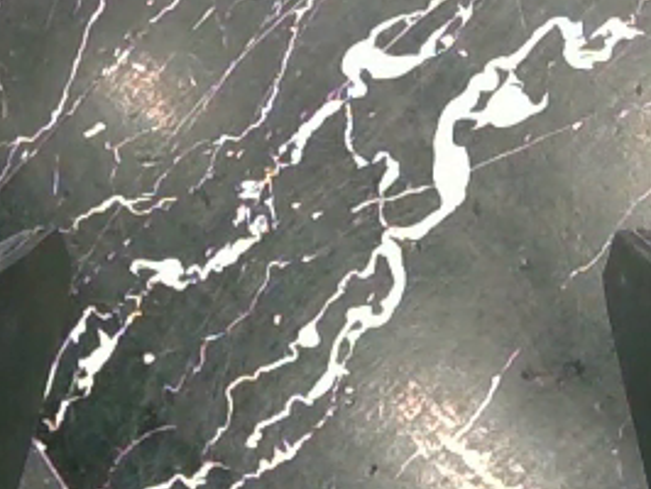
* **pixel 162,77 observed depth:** 34.7 cm
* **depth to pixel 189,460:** 33.0 cm
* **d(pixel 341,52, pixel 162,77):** 7.0 cm
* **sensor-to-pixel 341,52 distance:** 32.2 cm
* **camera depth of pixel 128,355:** 34.2 cm
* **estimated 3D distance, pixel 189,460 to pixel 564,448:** 12.3 cm
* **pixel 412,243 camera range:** 30.7 cm
